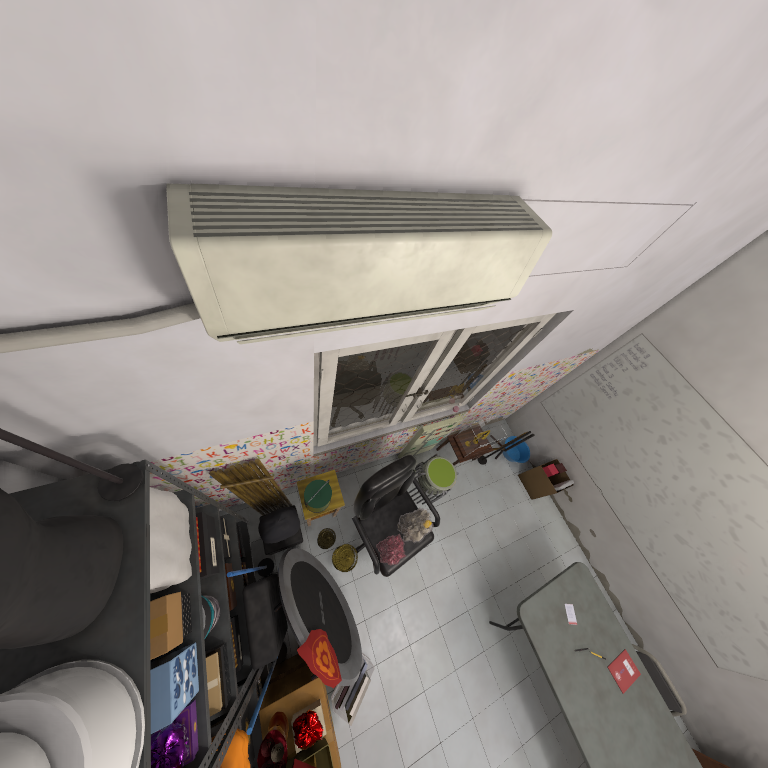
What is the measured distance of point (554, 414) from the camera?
122.73 inches

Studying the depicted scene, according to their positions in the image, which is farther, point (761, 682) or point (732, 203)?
point (761, 682)

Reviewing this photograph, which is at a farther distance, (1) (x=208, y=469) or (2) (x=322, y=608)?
(2) (x=322, y=608)

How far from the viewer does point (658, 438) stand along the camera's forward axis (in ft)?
7.519

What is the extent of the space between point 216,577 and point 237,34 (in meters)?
2.075

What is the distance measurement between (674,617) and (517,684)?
4.790ft

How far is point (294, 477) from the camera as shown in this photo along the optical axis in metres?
2.558

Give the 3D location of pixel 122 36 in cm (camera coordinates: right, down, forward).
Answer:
(-34.2, -45.5, 37.5)

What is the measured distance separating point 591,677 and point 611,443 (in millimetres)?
1742

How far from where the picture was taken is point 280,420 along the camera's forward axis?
1495 mm

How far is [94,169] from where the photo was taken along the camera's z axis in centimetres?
47.0

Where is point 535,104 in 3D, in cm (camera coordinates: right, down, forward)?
(33.0, -60.9, 62.4)

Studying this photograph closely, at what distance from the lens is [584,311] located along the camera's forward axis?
169.0 cm

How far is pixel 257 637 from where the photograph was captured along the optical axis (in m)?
1.677

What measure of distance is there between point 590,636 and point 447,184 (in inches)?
119.28

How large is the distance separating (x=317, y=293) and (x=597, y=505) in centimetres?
352.1

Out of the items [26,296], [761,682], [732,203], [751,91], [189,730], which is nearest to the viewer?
[26,296]

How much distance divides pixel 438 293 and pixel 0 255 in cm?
87.0

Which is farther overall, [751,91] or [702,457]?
[702,457]

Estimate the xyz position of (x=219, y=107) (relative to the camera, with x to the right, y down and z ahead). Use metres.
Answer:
(-0.264, -0.444, 0.461)

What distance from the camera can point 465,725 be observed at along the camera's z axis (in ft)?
7.384

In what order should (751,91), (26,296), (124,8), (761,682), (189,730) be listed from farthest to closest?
1. (761,682)
2. (189,730)
3. (751,91)
4. (26,296)
5. (124,8)

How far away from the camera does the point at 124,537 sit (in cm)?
88.6
